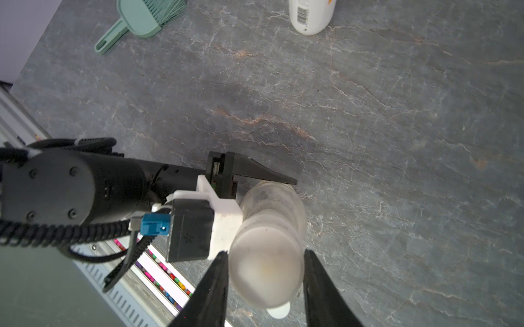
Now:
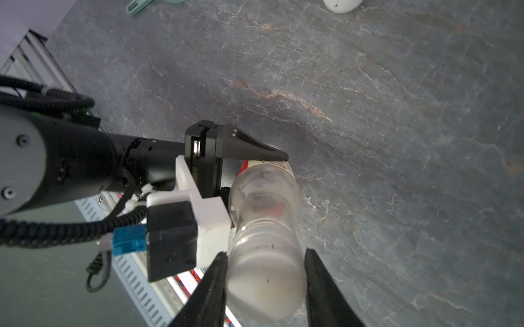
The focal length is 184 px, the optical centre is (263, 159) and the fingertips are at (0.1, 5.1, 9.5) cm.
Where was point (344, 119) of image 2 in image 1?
[327, 136]
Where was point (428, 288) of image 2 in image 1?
[421, 284]
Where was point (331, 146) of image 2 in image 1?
[318, 163]
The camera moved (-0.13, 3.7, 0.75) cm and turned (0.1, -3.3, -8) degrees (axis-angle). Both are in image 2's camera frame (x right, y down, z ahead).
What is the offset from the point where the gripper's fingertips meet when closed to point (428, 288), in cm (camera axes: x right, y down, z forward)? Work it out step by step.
In image 1: (421, 284)
Lens distortion: small
Corrected for the turn = (421, 284) rotated by (-0.1, 3.3, 8) degrees = (420, 313)
Disparity in y = 313 − 288 = 25 px
Pixels from centre = 313 − 159 = 154 px
Depth = (focal length × move down − pixels from centre × move ahead) ÷ disparity = (184 × 3.7 − 154 × 0.75) ÷ 25 = (680.8 − 115.5) ÷ 25 = 565.3 ÷ 25 = 22.6 cm
Right of the camera ≈ 20.3 cm
Down from the camera ≈ 15.0 cm
Offset = (right, down, depth) − fingertips = (20.3, 15.0, 22.6) − (0.1, 5.1, 9.5) = (20.2, 9.9, 13.1) cm
Would closing now pinch that exact spot? no
